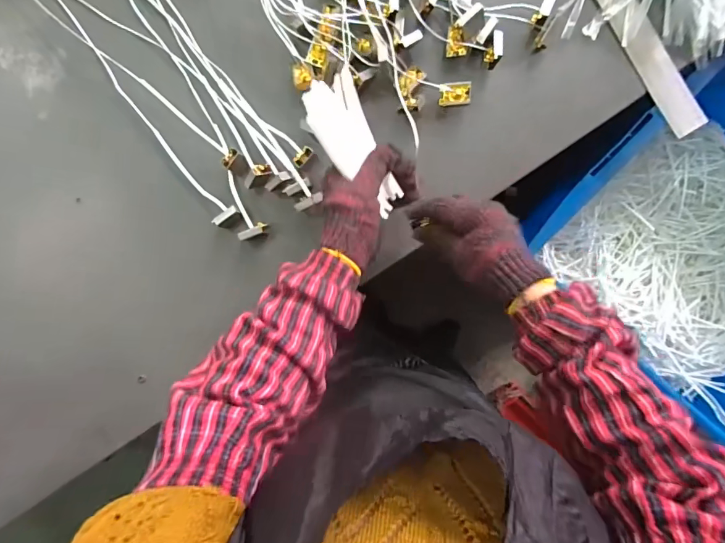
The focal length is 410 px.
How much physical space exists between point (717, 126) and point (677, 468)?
0.682 meters

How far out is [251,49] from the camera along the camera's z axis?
1.748ft

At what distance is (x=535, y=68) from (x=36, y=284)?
0.789 metres

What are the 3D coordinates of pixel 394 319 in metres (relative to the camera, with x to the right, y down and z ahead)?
(0.101, 0.152, 1.320)

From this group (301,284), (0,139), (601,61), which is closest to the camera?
(301,284)

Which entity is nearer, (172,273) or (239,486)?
(239,486)

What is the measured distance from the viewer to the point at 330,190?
17.30 inches

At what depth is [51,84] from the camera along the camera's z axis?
54.0 cm

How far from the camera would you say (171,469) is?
28.7cm

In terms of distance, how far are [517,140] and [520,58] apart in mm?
98

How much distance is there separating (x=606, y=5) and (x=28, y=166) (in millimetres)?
785

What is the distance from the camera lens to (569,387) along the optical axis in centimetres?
34.8

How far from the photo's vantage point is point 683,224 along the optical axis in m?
0.758

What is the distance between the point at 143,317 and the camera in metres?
0.800

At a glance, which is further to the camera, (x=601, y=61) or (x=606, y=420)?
(x=601, y=61)

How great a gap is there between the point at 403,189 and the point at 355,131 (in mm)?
83

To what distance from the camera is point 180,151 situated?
0.530 meters

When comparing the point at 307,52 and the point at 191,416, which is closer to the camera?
the point at 191,416

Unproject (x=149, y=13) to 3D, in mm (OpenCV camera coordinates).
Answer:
(-272, -329, 530)

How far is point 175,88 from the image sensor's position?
0.529m

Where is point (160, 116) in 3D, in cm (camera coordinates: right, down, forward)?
(-25.9, -19.9, 53.1)

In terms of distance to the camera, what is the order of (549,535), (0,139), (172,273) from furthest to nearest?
1. (172,273)
2. (0,139)
3. (549,535)

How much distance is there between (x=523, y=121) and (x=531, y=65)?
0.066 metres
